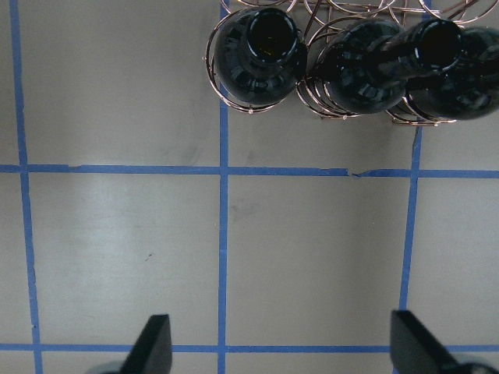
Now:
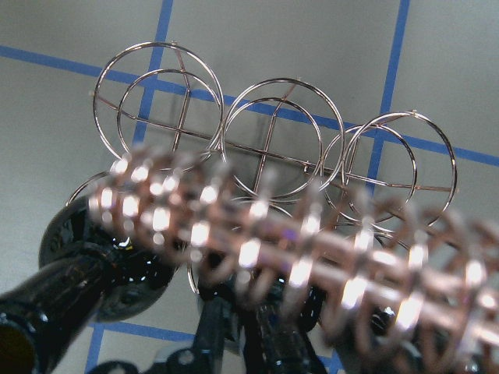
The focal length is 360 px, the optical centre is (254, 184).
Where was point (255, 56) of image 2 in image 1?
out of view
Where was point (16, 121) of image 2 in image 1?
[125, 19]
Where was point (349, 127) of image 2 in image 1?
out of view
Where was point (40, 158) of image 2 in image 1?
[151, 46]
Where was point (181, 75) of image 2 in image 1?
out of view
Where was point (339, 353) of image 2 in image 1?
on the gripper
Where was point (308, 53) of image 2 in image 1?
out of view
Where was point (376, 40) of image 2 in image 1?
out of view
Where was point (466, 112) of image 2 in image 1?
out of view
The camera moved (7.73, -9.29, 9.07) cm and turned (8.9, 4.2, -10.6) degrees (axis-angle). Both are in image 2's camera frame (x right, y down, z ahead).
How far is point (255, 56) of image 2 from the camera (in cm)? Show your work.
In image 1: out of view, so can't triangulate
Depth ≈ 35.7 cm
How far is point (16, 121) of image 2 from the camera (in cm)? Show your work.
In image 1: (125, 19)
Lens distortion: small
With the camera's turn undone = (125, 19) rotated by (-8.9, -4.2, 10.6) degrees = (130, 57)
Shift in x = 130 − 16 = 114 px
Pixels from centre = 130 − 254 = -124 px
Depth = (focal length × move right − pixels from centre × move ahead) / shift = (360 × 7.73 − (-124) × 9.07) / 114 = (2782.8 − (-1124.68)) / 114 = 3907.48 / 114 = 34.3 cm
